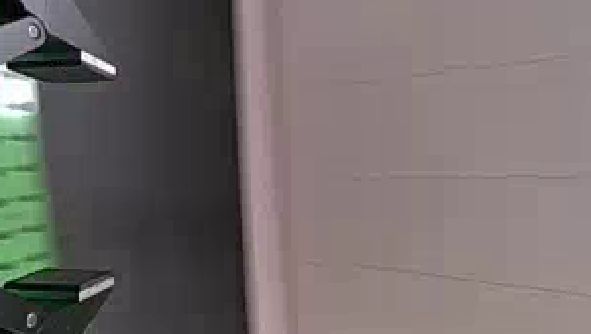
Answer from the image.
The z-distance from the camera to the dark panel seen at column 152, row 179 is 0.96 m.
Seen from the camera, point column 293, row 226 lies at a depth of 1.48 m.
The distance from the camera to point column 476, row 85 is 1.12 m.
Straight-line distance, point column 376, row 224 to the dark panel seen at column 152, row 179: 0.69 m.
